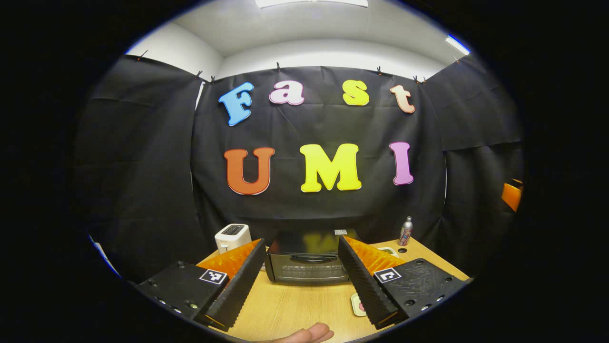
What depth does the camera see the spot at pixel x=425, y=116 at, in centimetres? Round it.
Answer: Approximately 75 centimetres
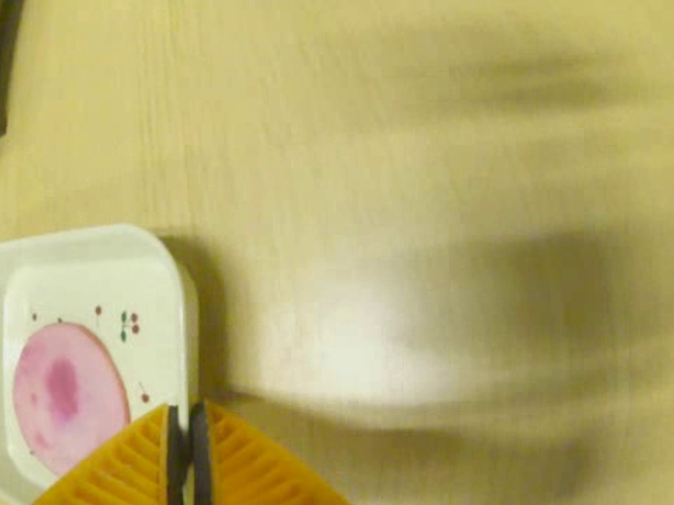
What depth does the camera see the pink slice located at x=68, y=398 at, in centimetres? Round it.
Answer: Approximately 16 centimetres
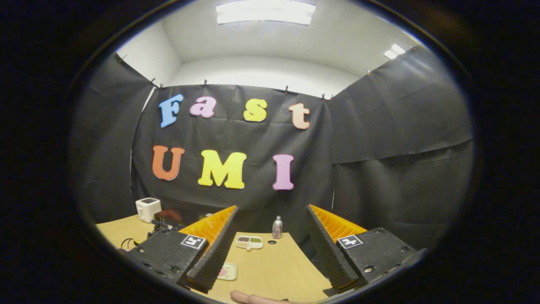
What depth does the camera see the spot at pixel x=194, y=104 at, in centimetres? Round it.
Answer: Approximately 96 centimetres
